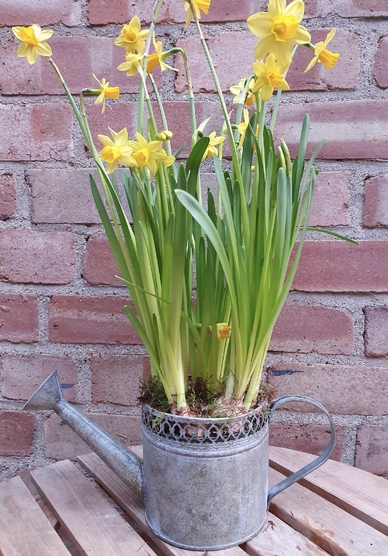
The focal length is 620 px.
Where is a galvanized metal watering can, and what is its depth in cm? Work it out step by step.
Pixel: (192, 468)
Endpoints: (23, 407), (277, 493)
Size in pixels = √((277 − 23)² + (493 − 407)²) = 268 px
Actual size ≈ 25.7 cm
Distance = focal length × actual size / size in pixels = 620 × 25.7 / 268 = 59.5 cm
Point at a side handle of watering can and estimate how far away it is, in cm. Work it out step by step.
Pixel: (311, 463)
Endpoints: (268, 505), (310, 398)
Size in pixels = √((310 − 268)² + (505 − 398)²) = 115 px
Actual size ≈ 12.0 cm
Distance = focal length × actual size / size in pixels = 620 × 12.0 / 115 = 64.7 cm
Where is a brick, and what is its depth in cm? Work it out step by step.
Pixel: (246, 62)
Endpoints: (175, 61), (358, 62)
Size in pixels = √((358 − 175)² + (62 − 61)²) = 183 px
Actual size ≈ 23.8 cm
Distance = focal length × actual size / size in pixels = 620 × 23.8 / 183 = 80.6 cm
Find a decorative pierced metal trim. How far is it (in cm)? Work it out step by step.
Pixel: (204, 426)
Endpoints: (144, 424), (265, 423)
Size in pixels = √((265 − 144)² + (424 − 423)²) = 121 px
Actual size ≈ 11.4 cm
Distance = focal length × actual size / size in pixels = 620 × 11.4 / 121 = 58.4 cm
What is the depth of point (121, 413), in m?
0.870
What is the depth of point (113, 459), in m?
0.659
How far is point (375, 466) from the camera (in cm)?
84.4
